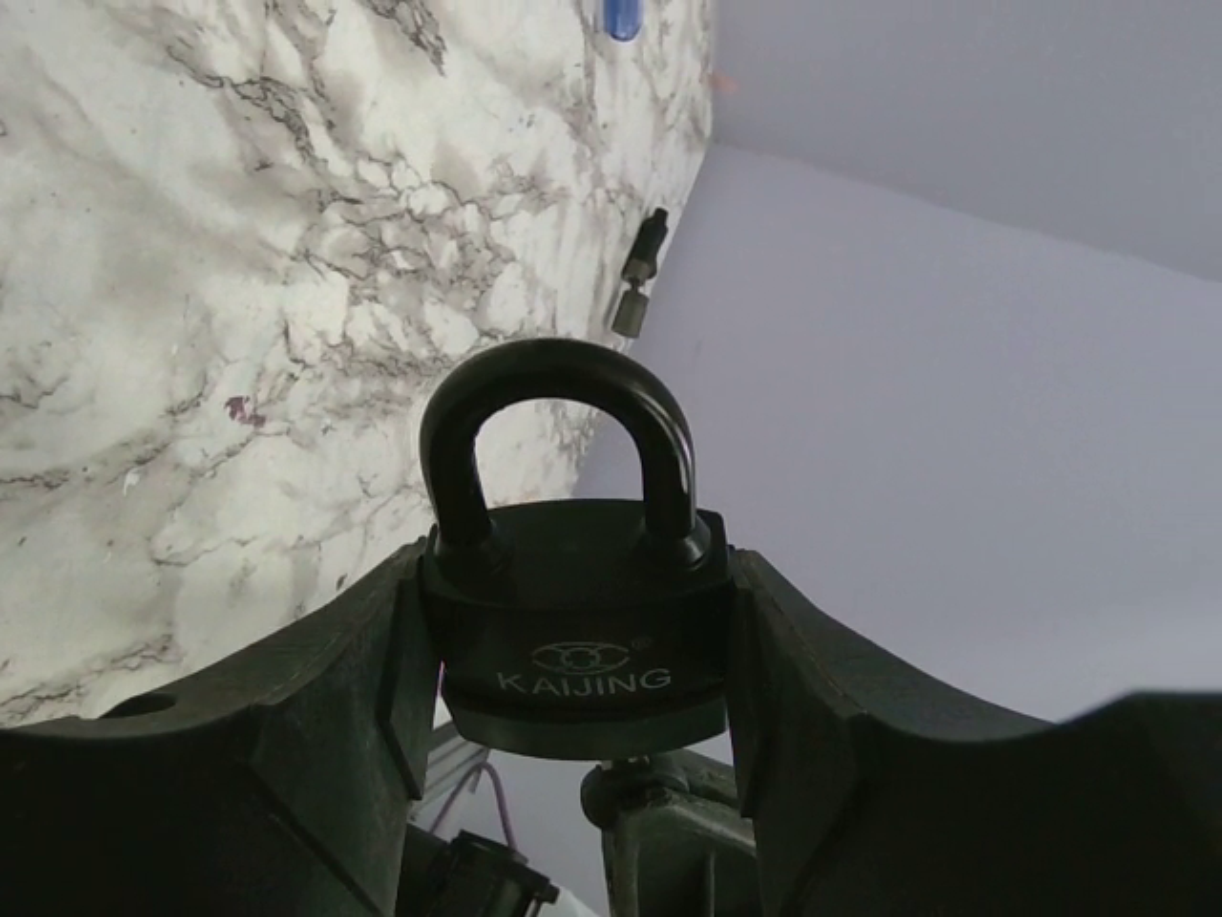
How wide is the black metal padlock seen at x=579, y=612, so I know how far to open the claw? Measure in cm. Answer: That'd be about 5.2 centimeters.
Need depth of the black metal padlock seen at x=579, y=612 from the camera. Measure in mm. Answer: That's 117 millimeters.
